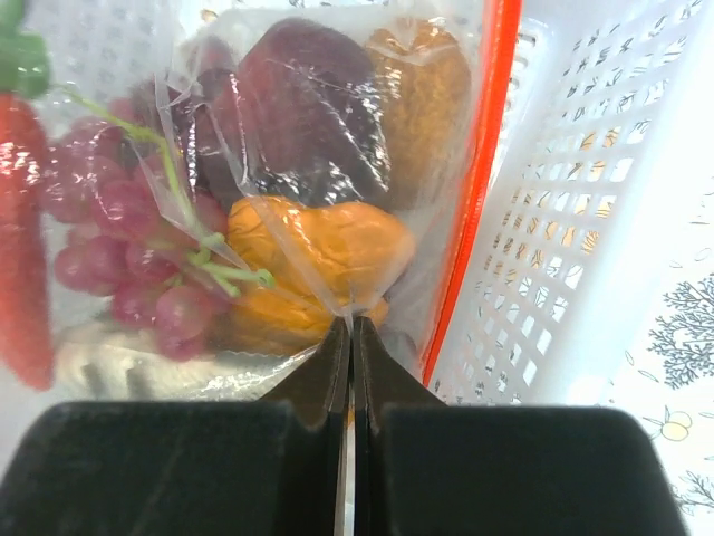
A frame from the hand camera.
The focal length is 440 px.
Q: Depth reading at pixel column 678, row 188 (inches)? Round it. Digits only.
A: 8
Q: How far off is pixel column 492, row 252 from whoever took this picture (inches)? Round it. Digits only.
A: 8
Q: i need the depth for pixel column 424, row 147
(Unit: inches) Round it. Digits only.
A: 6
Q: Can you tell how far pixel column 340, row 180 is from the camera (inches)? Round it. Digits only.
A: 6
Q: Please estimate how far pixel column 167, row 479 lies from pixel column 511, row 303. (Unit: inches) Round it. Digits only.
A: 8
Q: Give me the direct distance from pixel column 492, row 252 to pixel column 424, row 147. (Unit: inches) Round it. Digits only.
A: 3
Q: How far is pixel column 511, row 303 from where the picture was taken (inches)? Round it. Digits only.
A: 8
